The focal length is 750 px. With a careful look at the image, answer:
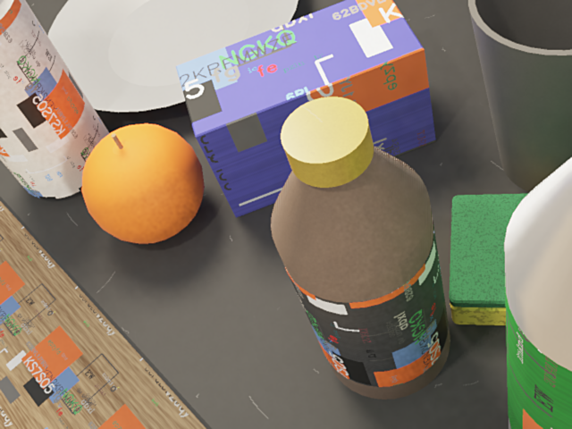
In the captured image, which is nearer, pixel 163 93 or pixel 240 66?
pixel 240 66

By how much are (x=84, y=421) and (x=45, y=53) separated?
96.0 centimetres

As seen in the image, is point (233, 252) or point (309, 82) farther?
point (233, 252)

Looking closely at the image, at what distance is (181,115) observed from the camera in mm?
510

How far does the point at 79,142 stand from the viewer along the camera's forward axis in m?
0.462

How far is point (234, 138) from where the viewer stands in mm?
396

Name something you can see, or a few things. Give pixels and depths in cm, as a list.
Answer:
- box (298,72): 39.7 cm

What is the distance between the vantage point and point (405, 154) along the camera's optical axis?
1.451 ft

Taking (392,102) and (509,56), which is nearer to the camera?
(509,56)

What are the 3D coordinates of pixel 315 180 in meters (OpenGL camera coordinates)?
(0.010, 0.012, -0.252)

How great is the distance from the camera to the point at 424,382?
35.2 centimetres

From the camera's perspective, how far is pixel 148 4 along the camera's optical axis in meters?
0.590

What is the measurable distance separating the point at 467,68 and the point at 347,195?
0.815 ft

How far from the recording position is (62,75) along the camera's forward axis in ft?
1.446

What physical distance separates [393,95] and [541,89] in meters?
0.094

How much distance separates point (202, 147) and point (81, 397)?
100.3cm

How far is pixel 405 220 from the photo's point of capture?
269 mm

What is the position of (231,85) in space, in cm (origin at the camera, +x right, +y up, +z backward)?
(-3.0, 7.0, -40.4)
